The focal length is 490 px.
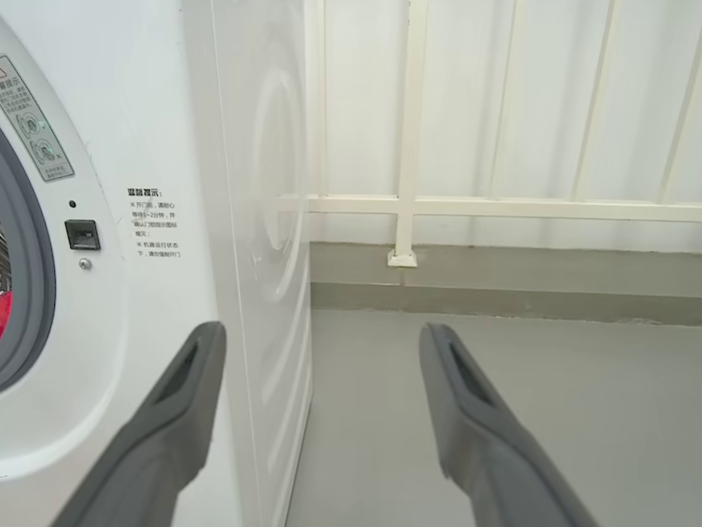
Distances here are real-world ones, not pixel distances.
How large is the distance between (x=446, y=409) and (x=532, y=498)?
24 mm

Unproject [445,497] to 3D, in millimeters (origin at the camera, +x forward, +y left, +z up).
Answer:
(728, -141, -353)

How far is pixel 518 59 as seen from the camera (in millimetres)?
1234

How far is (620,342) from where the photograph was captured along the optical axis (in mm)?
1152

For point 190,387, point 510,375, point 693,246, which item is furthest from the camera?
point 693,246

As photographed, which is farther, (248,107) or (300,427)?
(300,427)

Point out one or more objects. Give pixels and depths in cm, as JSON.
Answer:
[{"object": "white railing", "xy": [569, 207], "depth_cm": 129.4}]

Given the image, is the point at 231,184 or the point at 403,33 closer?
the point at 231,184

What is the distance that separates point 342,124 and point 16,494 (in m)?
1.131

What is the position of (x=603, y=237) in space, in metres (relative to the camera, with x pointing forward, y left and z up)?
(1.457, -0.712, 0.071)

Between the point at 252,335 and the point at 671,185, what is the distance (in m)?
1.208

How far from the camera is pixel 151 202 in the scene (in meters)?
0.310

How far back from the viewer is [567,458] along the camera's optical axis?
2.656 ft

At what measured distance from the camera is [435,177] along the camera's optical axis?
1.390m

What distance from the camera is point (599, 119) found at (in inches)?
47.84

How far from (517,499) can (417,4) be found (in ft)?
3.981

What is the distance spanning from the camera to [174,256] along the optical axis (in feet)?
1.060

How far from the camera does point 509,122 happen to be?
4.212 feet
